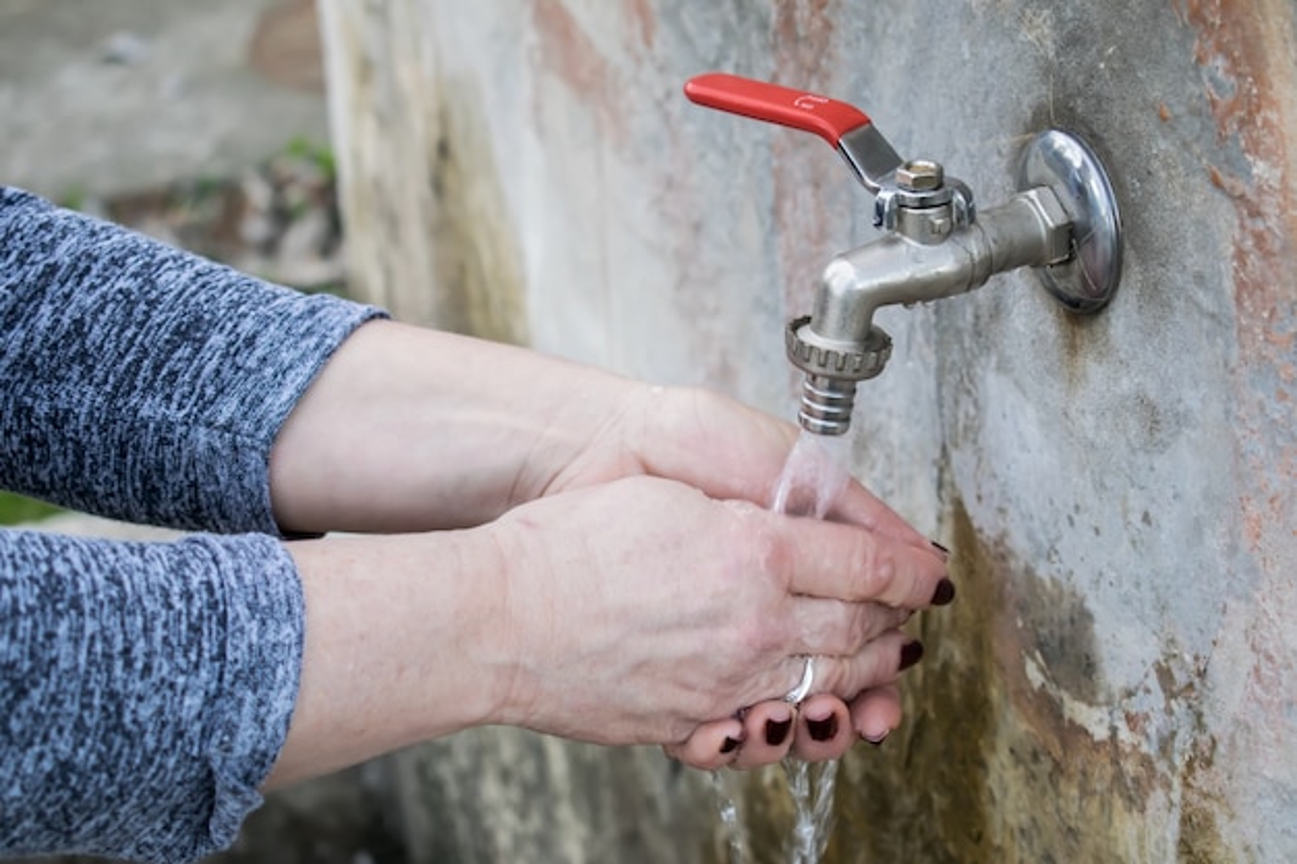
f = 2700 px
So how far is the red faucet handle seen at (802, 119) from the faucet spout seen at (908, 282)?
Best guess: 3.0 in.
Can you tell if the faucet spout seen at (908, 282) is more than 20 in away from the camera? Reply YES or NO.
YES
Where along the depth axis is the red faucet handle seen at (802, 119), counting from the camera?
37.7 in from the camera.
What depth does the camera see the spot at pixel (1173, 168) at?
I'd estimate 35.5 in.
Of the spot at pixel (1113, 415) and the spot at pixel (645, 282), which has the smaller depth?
The nearer one is the spot at pixel (1113, 415).
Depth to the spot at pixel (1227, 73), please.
About 34.1 in.
